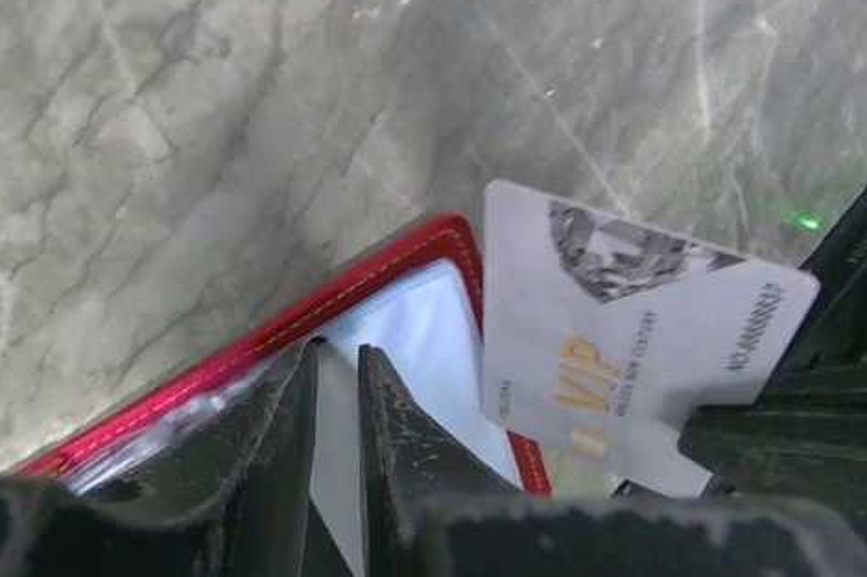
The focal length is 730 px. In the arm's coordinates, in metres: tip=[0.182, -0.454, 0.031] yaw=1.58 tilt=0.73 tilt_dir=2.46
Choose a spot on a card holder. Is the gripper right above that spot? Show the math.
Card holder: at (331, 301)
Spot straight below the gripper: (334, 336)
Offset right in the image ≈ 0.000 m
Offset up in the image ≈ 0.007 m
Image right, in the arm's axes = (cos(yaw), sin(yaw)) = (cos(1.58), sin(1.58)) = (-0.009, 1.000)
Image up, in the arm's axes = (-sin(yaw), cos(yaw)) = (-1.000, -0.009)
Move = offset right · image right + offset up · image up = 0.000 · (-0.009, 1.000) + 0.007 · (-1.000, -0.009) = (-0.007, 0.000) m
Goal = tip + move = (0.182, -0.454) + (-0.007, 0.000) = (0.175, -0.454) m
Distance to move = √((-0.007)² + 0.000²) = 0.007 m
Lined up (within 0.02 m)? 0.007 < 0.02, so yes
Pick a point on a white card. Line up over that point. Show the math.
White card: at (626, 329)
Spot straight below the gripper: (334, 336)
Offset right in the image ≈ 0.040 m
Offset up in the image ≈ 0.011 m
Image right, in the arm's axes = (cos(yaw), sin(yaw)) = (cos(1.58), sin(1.58)) = (-0.009, 1.000)
Image up, in the arm's axes = (-sin(yaw), cos(yaw)) = (-1.000, -0.009)
Move = offset right · image right + offset up · image up = 0.040 · (-0.009, 1.000) + 0.011 · (-1.000, -0.009) = (-0.011, 0.040) m
Goal = tip + move = (0.182, -0.454) + (-0.011, 0.040) = (0.171, -0.414) m
Distance to move = √((-0.011)² + 0.040²) = 0.041 m
Lined up already (within 0.02 m)? 0.041 ≥ 0.02, so no
